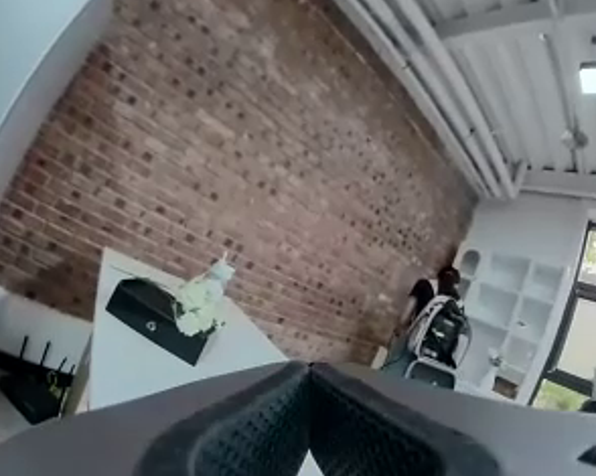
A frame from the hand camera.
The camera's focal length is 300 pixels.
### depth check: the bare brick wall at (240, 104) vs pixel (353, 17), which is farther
Pixel (353, 17).

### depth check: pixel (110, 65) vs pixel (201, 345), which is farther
Pixel (110, 65).

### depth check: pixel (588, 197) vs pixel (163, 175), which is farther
Pixel (588, 197).

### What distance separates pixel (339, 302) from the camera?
2.15 m.

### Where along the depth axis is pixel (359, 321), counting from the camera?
2.33 m.

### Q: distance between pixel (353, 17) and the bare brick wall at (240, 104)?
1.01 m.

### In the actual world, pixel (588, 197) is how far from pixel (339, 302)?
2.63 m.

